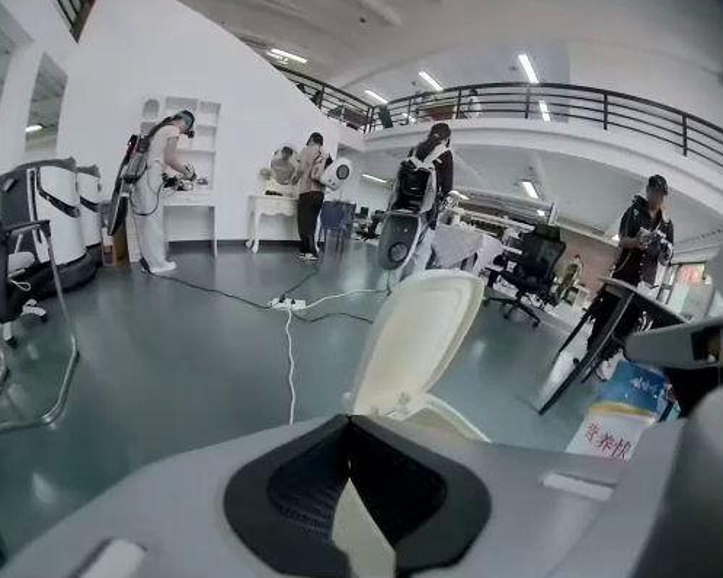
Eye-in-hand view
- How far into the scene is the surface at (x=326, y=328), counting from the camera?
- 130.1 cm
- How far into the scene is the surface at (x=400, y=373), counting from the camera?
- 30.9 cm
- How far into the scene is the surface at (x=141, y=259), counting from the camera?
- 145.5 cm
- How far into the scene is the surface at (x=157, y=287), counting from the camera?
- 131.0 cm
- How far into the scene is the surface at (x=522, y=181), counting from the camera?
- 431.1 cm
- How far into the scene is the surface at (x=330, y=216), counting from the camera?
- 355.2 cm
